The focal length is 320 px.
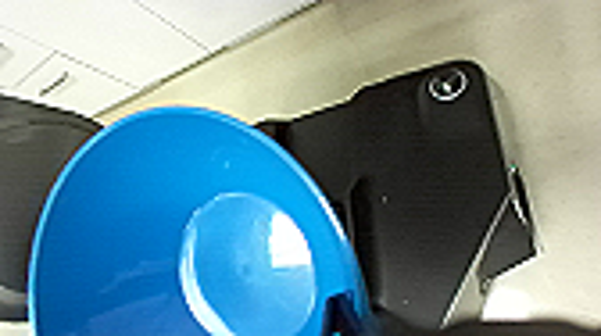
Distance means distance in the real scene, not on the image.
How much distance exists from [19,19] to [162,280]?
1.295 m

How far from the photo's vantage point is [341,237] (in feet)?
0.440

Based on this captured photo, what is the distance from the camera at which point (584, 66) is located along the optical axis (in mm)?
677

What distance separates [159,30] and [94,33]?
22.3cm

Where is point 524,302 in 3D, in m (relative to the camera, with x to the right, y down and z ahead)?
(0.441, 0.265, 0.635)

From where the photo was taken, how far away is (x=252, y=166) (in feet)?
0.601

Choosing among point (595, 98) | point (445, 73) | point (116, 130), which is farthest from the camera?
point (595, 98)

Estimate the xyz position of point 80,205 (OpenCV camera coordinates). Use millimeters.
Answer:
(-123, 21, 181)

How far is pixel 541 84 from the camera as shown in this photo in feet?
2.317

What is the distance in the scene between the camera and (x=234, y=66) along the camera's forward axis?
1256mm

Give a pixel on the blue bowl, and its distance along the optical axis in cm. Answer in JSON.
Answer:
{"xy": [198, 241], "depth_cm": 21.4}

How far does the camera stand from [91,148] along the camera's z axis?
0.556ft

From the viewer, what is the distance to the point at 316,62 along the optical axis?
1.040 m

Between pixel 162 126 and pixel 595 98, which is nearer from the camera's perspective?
pixel 162 126

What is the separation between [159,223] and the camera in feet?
0.679

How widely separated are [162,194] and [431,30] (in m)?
0.882

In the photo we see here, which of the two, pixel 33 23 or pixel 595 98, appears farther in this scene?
pixel 33 23

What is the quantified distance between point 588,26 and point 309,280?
0.881m
